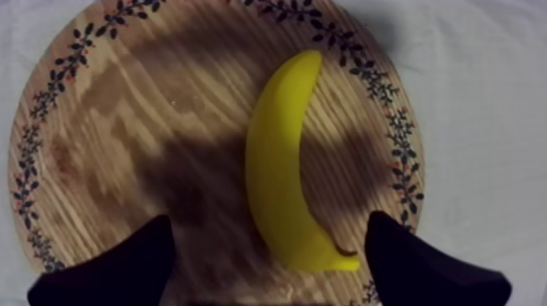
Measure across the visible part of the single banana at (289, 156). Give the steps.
True span ≈ 12.5 cm
Endpoints: (274, 73), (311, 272)
Apparent span = √((311 − 274)² + (272 − 73)²) = 202 px
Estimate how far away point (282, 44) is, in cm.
19.3
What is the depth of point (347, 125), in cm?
20.3
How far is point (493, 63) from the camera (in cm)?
22.1
